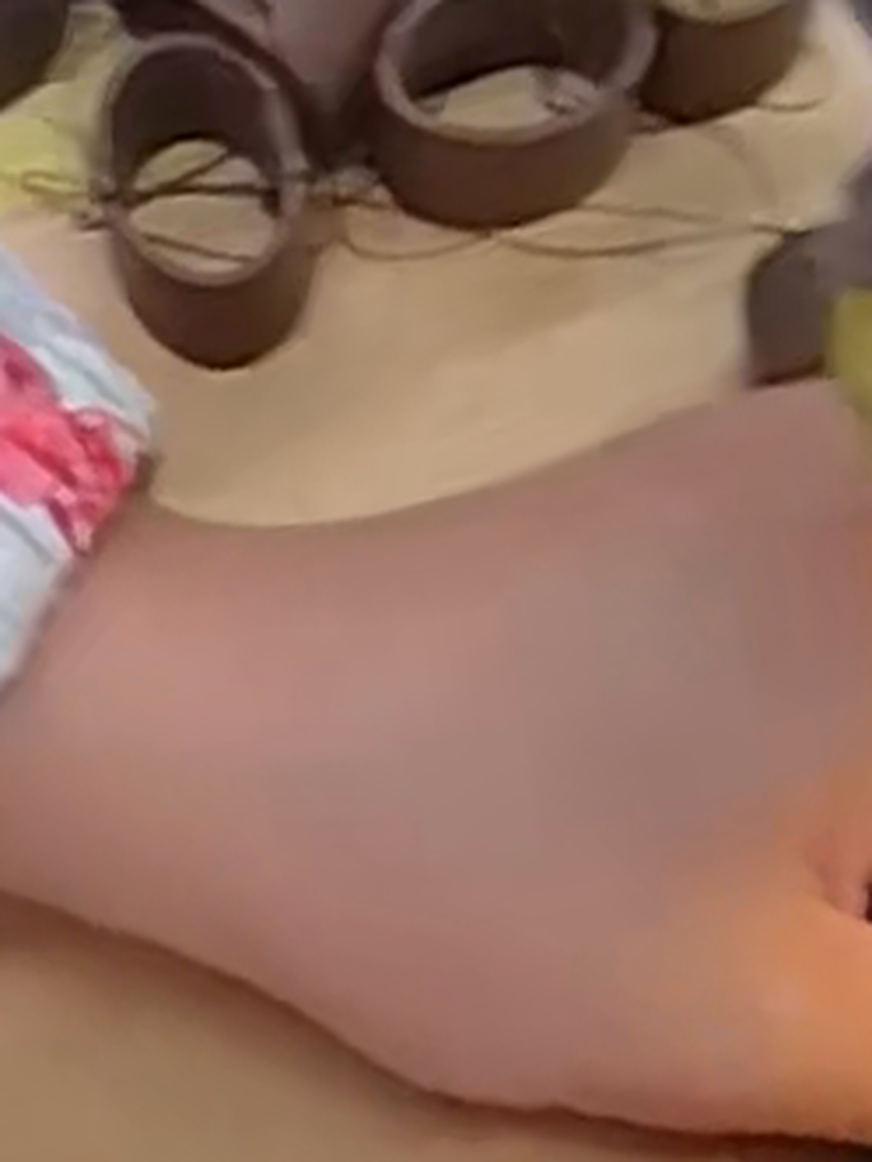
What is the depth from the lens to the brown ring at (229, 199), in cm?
25.4
